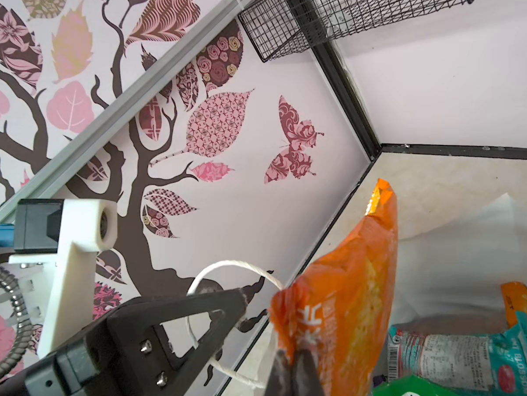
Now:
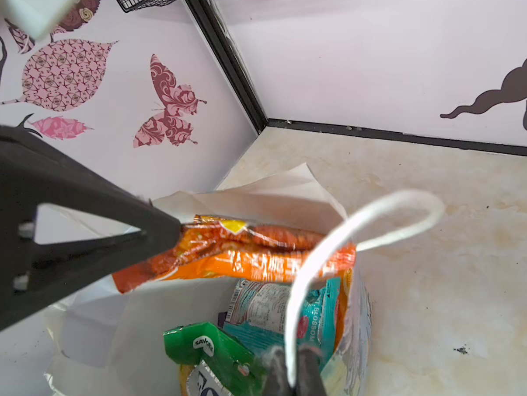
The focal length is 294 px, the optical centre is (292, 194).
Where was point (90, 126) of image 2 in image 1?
[232, 167]
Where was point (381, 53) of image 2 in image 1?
out of view
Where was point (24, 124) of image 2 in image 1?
[186, 171]
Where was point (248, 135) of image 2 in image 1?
[361, 163]
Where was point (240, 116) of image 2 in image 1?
[353, 144]
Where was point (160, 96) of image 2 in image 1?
[286, 133]
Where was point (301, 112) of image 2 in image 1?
[424, 135]
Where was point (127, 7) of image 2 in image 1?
[264, 58]
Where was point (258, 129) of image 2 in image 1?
[371, 156]
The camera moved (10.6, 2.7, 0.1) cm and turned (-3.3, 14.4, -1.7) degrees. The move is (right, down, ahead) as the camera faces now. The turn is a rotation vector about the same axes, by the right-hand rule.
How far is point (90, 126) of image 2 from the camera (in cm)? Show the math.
In image 1: (232, 167)
Lens distortion: small
With the camera's turn undone = (232, 167) rotated by (3.3, -14.4, 1.7) degrees = (149, 143)
Shift in x = 149 - 90 = 59 px
Pixels from centre = 149 - 292 = -143 px
Depth = (focal length * move right - pixels from centre * move ahead) / shift = (294 * 10.6 - (-143) * 0.1) / 59 = (3116.4 - (-14.3)) / 59 = 3130.7 / 59 = 53.1 cm
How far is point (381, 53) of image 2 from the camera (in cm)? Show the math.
In image 1: out of view, so can't triangulate
Depth ~ 50.8 cm
